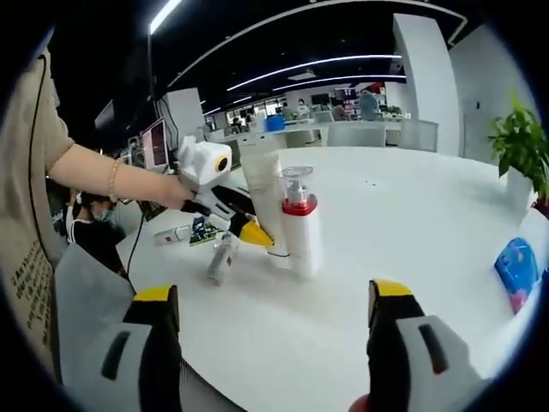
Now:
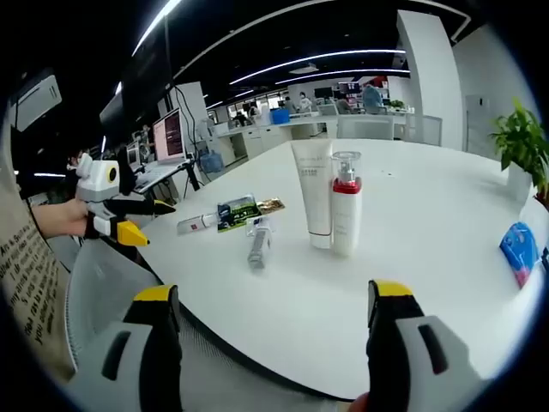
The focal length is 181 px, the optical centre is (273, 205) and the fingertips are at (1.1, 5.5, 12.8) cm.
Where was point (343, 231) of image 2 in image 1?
[298, 254]
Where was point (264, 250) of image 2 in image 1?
[222, 268]
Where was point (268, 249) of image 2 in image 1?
[228, 267]
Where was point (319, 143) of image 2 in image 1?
[269, 160]
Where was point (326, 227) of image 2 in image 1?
[283, 247]
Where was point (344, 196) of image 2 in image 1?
[293, 217]
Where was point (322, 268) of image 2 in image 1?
[283, 290]
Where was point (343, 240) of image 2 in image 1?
[300, 263]
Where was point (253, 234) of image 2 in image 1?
[216, 250]
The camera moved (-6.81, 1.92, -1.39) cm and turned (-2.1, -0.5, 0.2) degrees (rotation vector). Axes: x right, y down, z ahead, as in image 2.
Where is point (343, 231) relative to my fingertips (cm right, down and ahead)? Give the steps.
In image 1: (298, 254)
Lens distortion: too large to triangulate
Depth by eye: about 25.4 cm
Right of the camera: about 10.5 cm
Down from the camera: about 3.8 cm
From the fingertips = (right, down, depth) - fingertips = (10.5, 3.8, 25.4) - (1.1, 5.5, 12.8) = (9.4, -1.7, 12.6) cm
Between the fingers? no
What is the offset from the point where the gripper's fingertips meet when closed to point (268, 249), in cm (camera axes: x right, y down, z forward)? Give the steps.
In image 1: (228, 267)
Lens distortion: small
With the camera's turn undone = (228, 267) rotated by (2.1, 0.5, -0.2) degrees = (230, 260)
Shift in x = 230 - 268 = -38 px
Pixels from centre = 230 - 273 = -43 px
Depth = (focal length * move right - pixels from centre * move ahead) / shift = (181 * (-6.81) - (-43) * (-1.39)) / (-38) = (-1232.61 - 59.77) / (-38) = -1292.38 / (-38) = 34.0 cm
Right of the camera = (x - centre x) * depth / focal length = (268 - 273) * 34.0 / 181 = -0.9 cm
Down from the camera = (y - centre y) * depth / focal length = (249 - 205) * 34.0 / 181 = 8.3 cm
From the fingertips = (right, down, depth) - fingertips = (-0.9, 8.3, 34.0) - (1.1, 5.5, 12.8) = (-2.0, 2.8, 21.2) cm
Between the fingers? no
